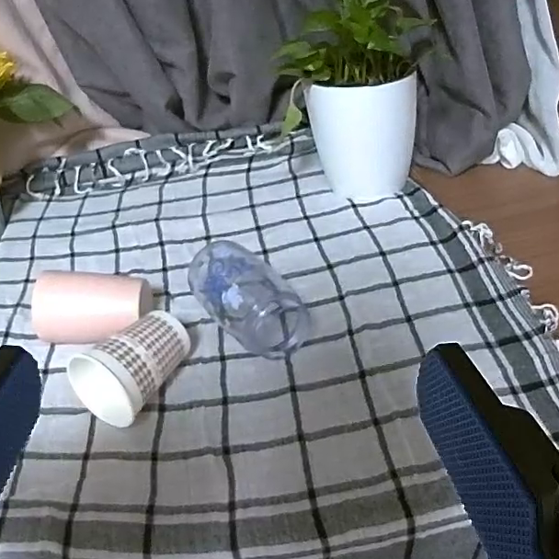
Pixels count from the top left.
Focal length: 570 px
Imagine wiping the image blank with a sideways stroke beginning at the left border. Does the pink cup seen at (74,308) vanish ahead of the centre point?
A. no
B. yes
-> B. yes
If the image were wrongly displayed as its mirror image, which way would one look from the white potted plant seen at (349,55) to find the pink cup, left or right?
A. left
B. right
-> B. right
